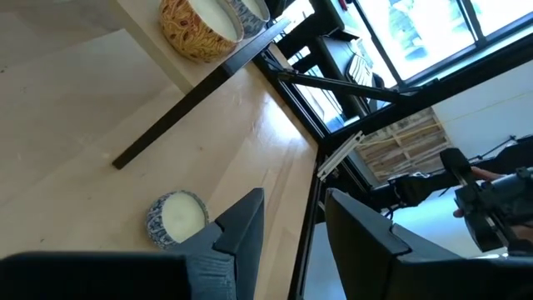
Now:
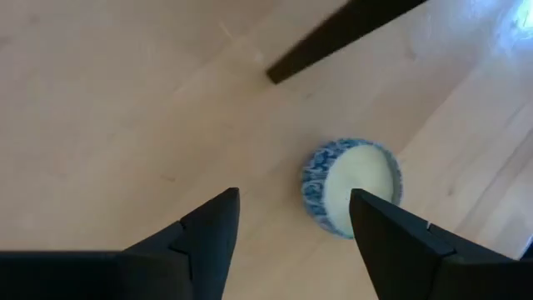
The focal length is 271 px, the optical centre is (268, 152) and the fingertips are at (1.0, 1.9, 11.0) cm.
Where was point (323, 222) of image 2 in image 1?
[165, 240]
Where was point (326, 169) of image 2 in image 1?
[161, 207]
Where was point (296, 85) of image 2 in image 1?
[132, 169]
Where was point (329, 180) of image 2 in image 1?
[163, 213]
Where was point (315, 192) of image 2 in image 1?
[156, 222]
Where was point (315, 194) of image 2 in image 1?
[157, 224]
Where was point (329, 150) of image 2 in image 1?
[161, 198]
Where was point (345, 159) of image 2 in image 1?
[171, 201]
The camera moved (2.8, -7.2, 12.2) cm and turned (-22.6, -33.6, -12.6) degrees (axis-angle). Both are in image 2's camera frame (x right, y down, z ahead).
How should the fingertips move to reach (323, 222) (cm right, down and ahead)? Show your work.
Match in image 1: (165, 240)
Lens distortion: small
Corrected for the turn = (165, 240) rotated by (22.6, 33.6, 12.6) degrees = (327, 121)
Disparity in y = 121 - 222 = -101 px
Pixels from centre = 121 - 152 = -31 px
Depth = (focal length × move down - pixels from centre × move ahead) / disparity = (271 × (-7.2) - (-31) × 12.2) / (-101) = (-1951.2 - (-378.2)) / (-101) = -1573 / (-101) = 15.6 cm
Right of the camera = (x - centre x) × depth / focal length = (323 - 268) × 15.6 / 271 = 3.2 cm
Down from the camera = (y - centre y) × depth / focal length = (222 - 152) × 15.6 / 271 = 4.0 cm
From the fingertips = (right, down, depth) - fingertips = (3.2, 4.0, 15.6) - (1.0, 1.9, 11.0) = (2.2, 2.1, 4.6) cm
Between the fingers? no
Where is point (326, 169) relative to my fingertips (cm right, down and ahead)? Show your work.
Match in image 1: (161, 207)
Lens distortion: small
Corrected for the turn = (161, 207) rotated by (22.6, 33.6, 12.6) degrees = (330, 90)
Disparity in y = 90 - 169 = -79 px
Pixels from centre = 90 - 152 = -62 px
Depth = (focal length × move down - pixels from centre × move ahead) / disparity = (271 × (-7.2) - (-62) × 12.2) / (-79) = (-1951.2 - (-756.4)) / (-79) = -1194.8 / (-79) = 15.1 cm
Right of the camera = (x - centre x) × depth / focal length = (326 - 268) × 15.1 / 271 = 3.2 cm
Down from the camera = (y - centre y) × depth / focal length = (169 - 152) × 15.1 / 271 = 0.9 cm
From the fingertips = (right, down, depth) - fingertips = (3.2, 0.9, 15.1) - (1.0, 1.9, 11.0) = (2.2, -1.0, 4.1) cm
Between the fingers? no
